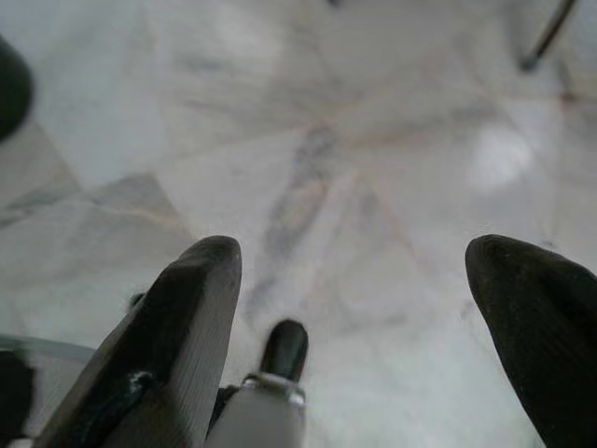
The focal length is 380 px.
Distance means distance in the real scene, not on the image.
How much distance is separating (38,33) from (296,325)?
33.17 inches

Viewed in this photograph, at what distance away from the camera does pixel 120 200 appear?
0.717m

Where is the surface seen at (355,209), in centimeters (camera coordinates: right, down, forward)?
(11.1, -1.7, 69.0)

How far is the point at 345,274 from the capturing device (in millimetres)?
676

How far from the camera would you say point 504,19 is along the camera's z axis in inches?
33.07

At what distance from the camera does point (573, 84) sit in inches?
31.90

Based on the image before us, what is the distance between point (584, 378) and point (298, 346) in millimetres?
613

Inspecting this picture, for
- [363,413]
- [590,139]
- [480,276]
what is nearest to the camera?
[480,276]

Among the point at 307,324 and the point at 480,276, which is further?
the point at 307,324

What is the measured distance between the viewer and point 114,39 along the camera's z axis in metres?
0.831

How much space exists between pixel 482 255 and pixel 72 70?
3.186 feet

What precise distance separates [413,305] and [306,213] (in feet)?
0.829

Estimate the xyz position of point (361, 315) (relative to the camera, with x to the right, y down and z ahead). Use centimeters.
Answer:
(11.8, 17.0, 66.8)

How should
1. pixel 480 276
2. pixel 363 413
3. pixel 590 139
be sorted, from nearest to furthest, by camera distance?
pixel 480 276 < pixel 363 413 < pixel 590 139

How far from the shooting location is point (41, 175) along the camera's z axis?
783 millimetres

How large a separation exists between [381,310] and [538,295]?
62.6cm

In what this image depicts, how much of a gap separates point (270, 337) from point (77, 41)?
0.759 meters

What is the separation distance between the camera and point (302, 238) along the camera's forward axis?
68.2 cm

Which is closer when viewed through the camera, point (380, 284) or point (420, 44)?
point (380, 284)

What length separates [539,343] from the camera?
70mm

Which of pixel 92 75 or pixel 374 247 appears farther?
pixel 92 75

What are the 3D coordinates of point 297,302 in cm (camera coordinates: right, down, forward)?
(0.4, 14.8, 67.0)

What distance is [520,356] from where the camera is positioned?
76mm
